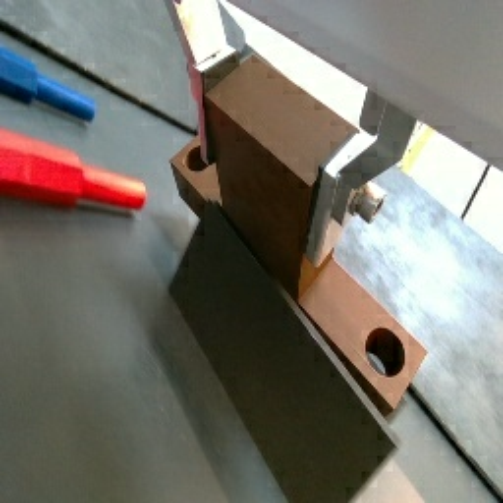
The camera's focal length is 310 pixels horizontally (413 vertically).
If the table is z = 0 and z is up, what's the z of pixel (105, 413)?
Its height is 0mm.
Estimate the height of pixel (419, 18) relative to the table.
Its height is 119mm.
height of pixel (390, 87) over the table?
It's 110mm up.
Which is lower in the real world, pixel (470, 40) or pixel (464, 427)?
Pixel (464, 427) is lower.
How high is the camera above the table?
The camera is at 94mm.
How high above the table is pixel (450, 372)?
It's 36mm up.
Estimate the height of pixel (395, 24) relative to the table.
Its height is 117mm.
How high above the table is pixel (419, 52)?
It's 116mm up.
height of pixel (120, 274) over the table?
It's 0mm up.
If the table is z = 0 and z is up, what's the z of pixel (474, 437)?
It's 17mm up.
